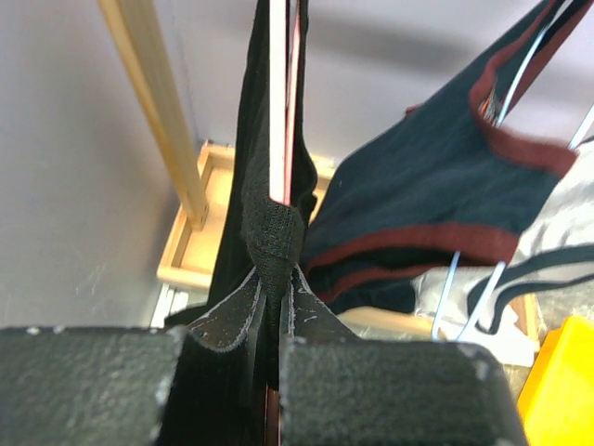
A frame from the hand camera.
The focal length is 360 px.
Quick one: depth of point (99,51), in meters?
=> 0.297 meters
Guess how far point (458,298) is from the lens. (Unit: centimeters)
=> 44.9 centimeters
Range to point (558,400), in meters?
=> 0.504 meters
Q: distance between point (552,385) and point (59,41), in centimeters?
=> 68.7 centimeters
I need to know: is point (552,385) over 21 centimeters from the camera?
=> yes
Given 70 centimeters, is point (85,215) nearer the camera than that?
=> yes
